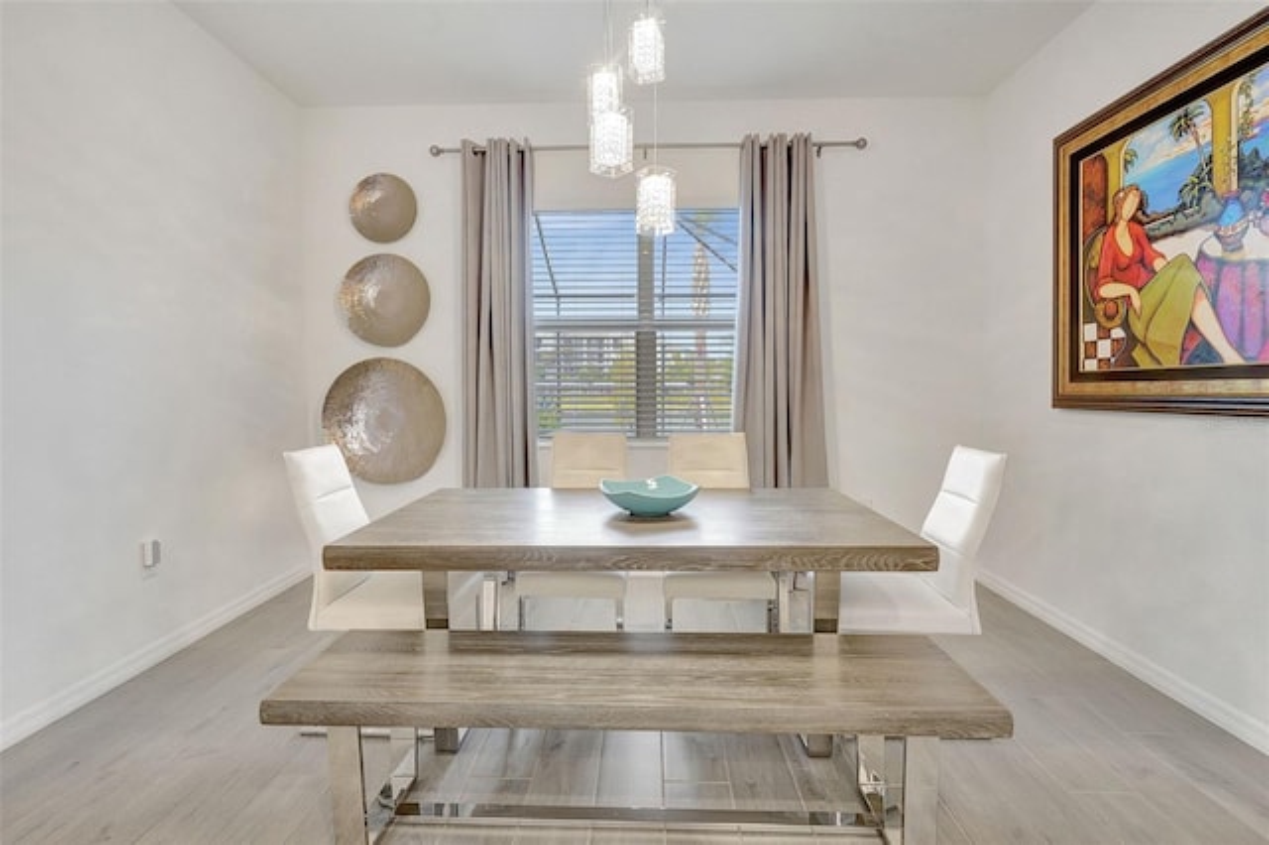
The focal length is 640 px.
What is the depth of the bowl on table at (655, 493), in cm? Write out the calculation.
Endpoints: (601, 493), (698, 486)
True span ≈ 29.7 cm
Span in pixels = √((698 − 601)² + (493 − 486)²) = 97 px
Distance from the camera = focal length × true span ÷ span in pixels = 640 × 29.7 ÷ 97 = 196.0 cm
